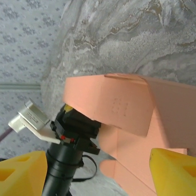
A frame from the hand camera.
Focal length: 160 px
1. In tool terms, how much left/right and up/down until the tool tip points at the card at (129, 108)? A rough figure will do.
24 mm to the right and 12 mm up
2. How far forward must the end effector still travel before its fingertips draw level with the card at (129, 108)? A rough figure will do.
around 36 mm
